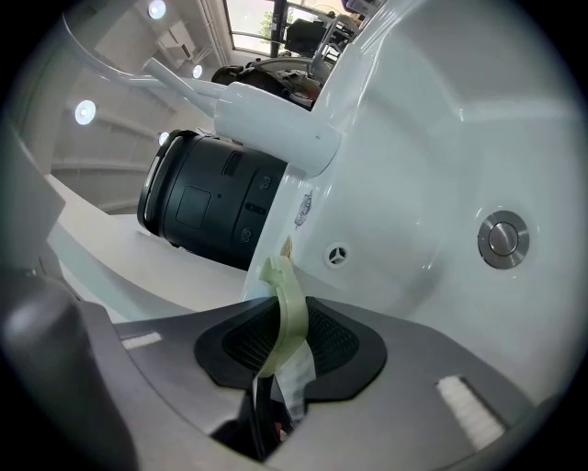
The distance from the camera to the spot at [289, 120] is 0.10 metres.
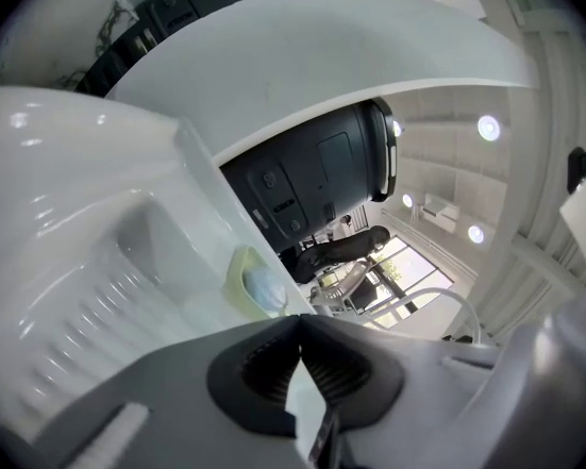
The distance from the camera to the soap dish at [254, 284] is 0.18 metres.
